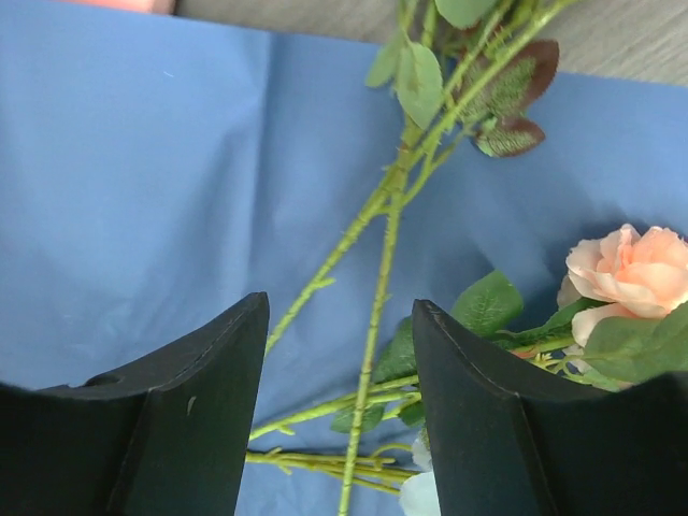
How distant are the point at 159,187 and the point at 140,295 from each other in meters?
0.085

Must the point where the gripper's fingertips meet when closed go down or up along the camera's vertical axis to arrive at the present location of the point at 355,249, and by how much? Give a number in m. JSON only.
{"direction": "up", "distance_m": 0.022}

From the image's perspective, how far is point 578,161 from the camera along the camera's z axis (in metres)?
0.185

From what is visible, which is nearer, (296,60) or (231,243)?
(296,60)

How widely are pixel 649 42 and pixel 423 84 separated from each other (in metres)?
0.091

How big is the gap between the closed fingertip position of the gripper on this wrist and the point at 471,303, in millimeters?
69

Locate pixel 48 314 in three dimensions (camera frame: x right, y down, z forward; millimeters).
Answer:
(-219, 42, 307)

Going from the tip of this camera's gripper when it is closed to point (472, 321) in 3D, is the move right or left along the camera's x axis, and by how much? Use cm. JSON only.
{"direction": "right", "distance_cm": 5.9}

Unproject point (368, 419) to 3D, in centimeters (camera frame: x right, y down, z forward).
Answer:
(1.2, 8.8, 22.7)

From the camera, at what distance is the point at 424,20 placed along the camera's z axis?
0.192m

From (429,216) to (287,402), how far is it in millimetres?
148

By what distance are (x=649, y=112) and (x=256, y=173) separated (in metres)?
0.189

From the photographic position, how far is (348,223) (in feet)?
0.745

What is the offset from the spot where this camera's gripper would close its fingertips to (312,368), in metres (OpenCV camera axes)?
(-0.017, 0.049, 0.106)

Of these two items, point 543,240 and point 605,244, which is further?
point 543,240

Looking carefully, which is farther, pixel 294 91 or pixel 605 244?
pixel 294 91

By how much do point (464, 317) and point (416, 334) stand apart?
0.178 ft

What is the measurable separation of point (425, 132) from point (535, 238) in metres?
0.073

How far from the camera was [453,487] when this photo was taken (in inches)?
3.71

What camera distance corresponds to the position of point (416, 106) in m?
0.194

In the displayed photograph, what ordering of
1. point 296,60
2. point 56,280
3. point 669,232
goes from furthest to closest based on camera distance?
point 56,280 > point 296,60 > point 669,232

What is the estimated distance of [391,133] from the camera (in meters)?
0.208

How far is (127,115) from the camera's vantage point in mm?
228

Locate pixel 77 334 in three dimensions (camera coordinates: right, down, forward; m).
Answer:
(-0.202, 0.058, 0.315)

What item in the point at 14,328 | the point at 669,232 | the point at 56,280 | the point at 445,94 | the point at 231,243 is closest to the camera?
the point at 669,232

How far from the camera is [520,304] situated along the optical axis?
0.604 feet

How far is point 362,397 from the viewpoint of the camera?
226mm
